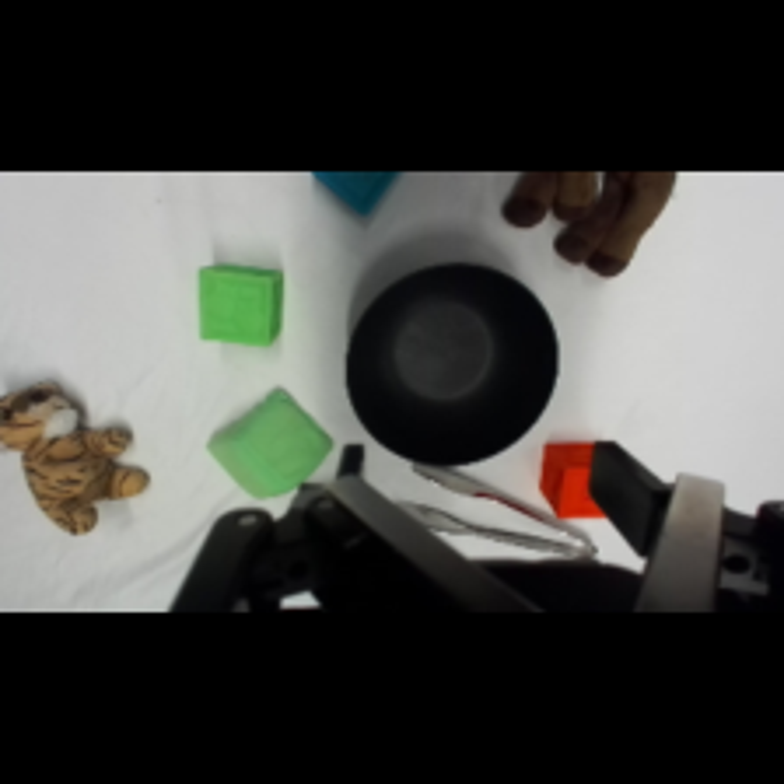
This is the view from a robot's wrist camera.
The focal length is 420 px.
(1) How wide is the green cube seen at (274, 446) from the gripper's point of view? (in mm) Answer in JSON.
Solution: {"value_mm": 92}
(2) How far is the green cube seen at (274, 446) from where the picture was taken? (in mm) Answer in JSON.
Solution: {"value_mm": 395}
